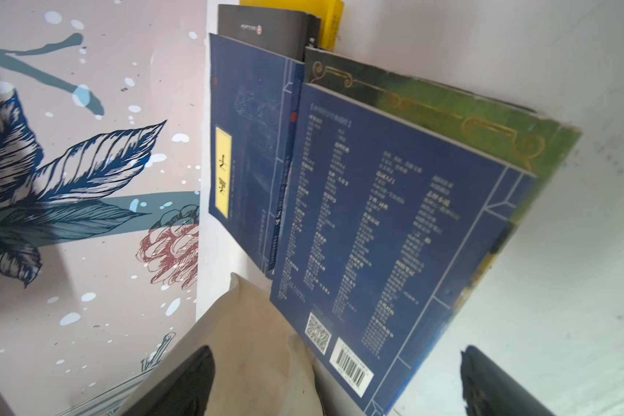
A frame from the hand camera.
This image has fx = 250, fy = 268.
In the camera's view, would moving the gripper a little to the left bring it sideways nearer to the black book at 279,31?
yes
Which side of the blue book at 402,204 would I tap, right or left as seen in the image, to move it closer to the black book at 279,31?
right
